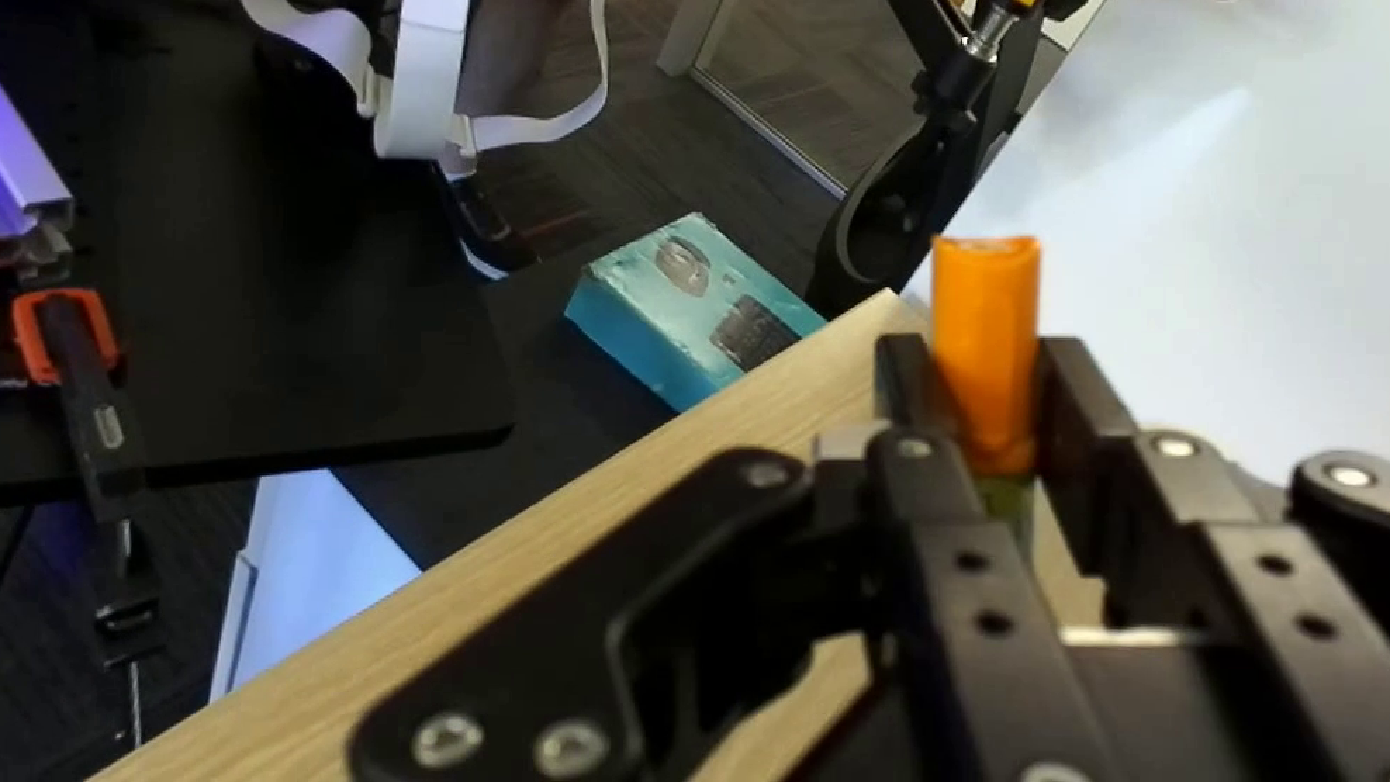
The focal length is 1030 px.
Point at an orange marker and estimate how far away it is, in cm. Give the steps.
Pixel: (988, 270)
Edge pixels: (981, 476), (986, 239)
Apparent size = √((986 - 981)² + (476 - 239)²) = 237 px
Physical size ≈ 3.7 cm
Distance from the camera = focal length × physical size / apparent size = 1030 × 3.7 / 237 = 16.1 cm
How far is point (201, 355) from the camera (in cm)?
43.4
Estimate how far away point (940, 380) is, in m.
0.151
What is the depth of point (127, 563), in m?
0.399
